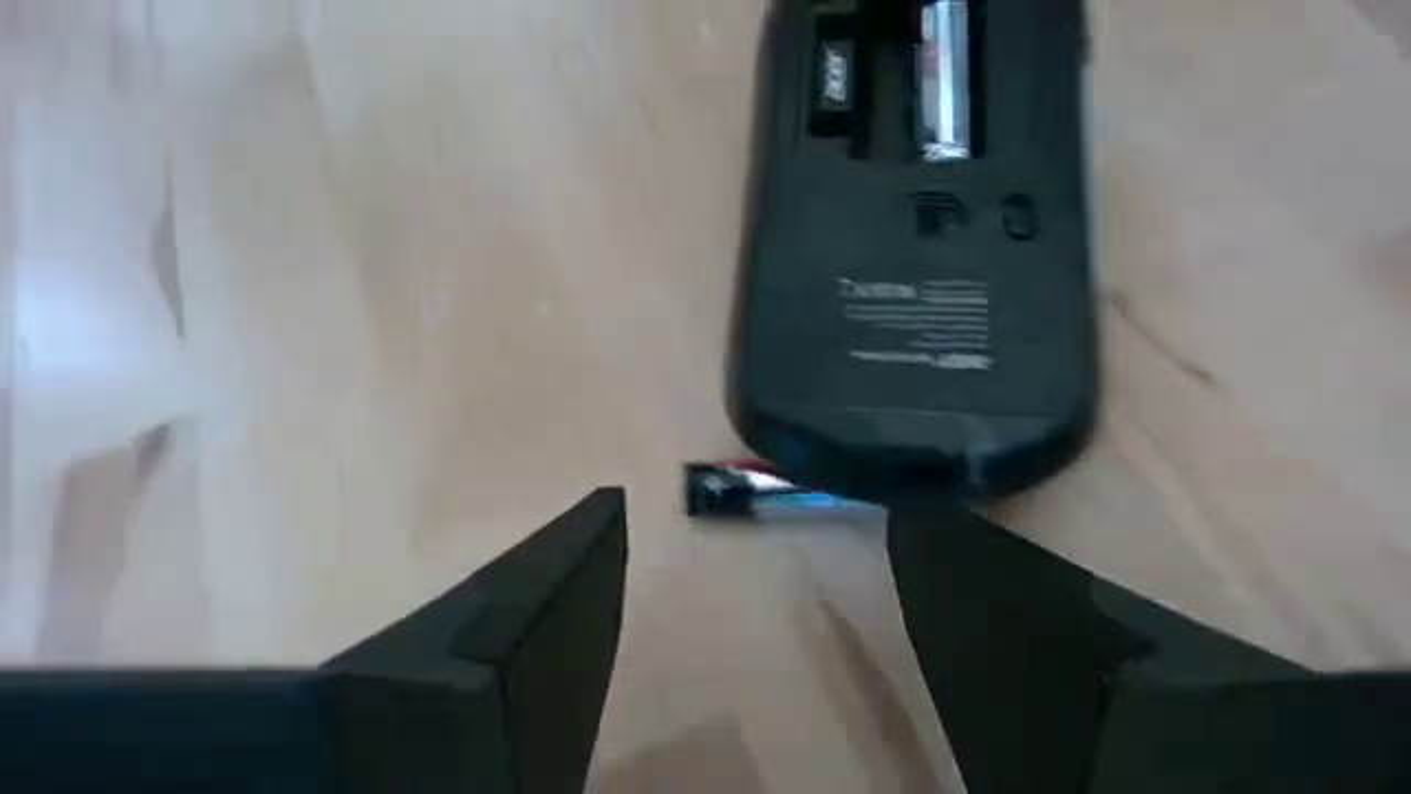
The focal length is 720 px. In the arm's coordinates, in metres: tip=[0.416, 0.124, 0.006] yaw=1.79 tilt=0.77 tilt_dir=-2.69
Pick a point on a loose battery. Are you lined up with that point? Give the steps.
Loose battery: pixel (755, 490)
Going straight down, the gripper lands at: (792, 547)
Offset right in the image: about -0.006 m
Offset up in the image: about 0.010 m
Image right, in the arm's axes = (cos(yaw), sin(yaw)) = (cos(1.79), sin(1.79)) = (-0.217, 0.976)
Image up, in the arm's axes = (-sin(yaw), cos(yaw)) = (-0.976, -0.217)
Move = offset right * image right + offset up * image up = -0.006 * (-0.217, 0.976) + 0.010 * (-0.976, -0.217) = (-0.008, -0.008) m
Target = tip + move = (0.416, 0.124) + (-0.008, -0.008) = (0.408, 0.116) m
Length of the move = sqrt((-0.008)^2 + (-0.008)^2) = 0.011 m
Lined up (within 0.02 m)? 0.011 < 0.02, so yes
